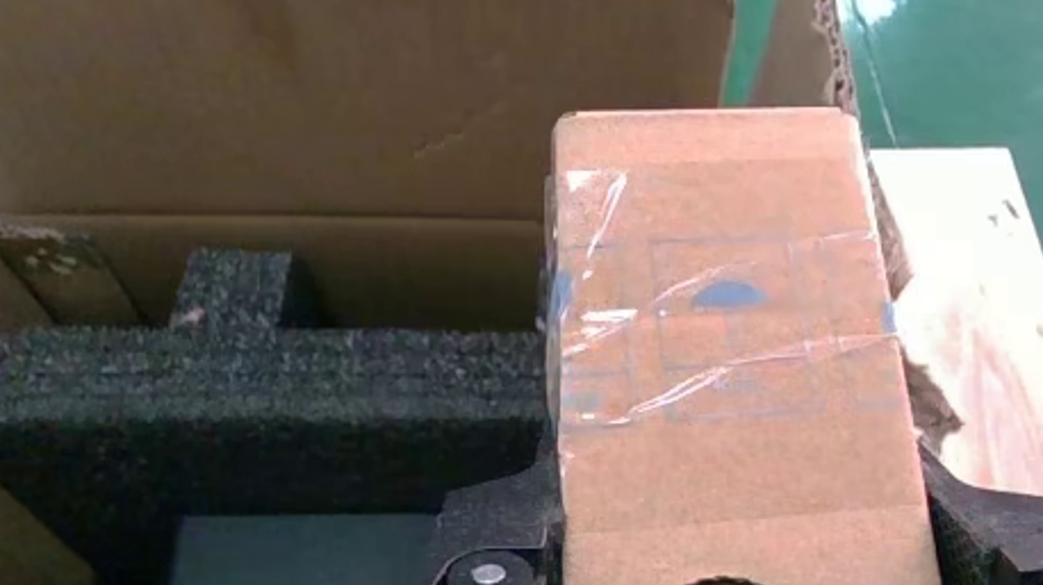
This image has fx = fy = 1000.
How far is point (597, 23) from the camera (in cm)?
32.7
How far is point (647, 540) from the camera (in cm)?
13.1
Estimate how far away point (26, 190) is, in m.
0.368
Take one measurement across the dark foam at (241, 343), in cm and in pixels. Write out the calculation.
True size: about 10.7 cm
Opposite edges: (220, 250), (280, 512)
Apparent size = sqrt((280 - 220)^2 + (512 - 250)^2) = 269 px
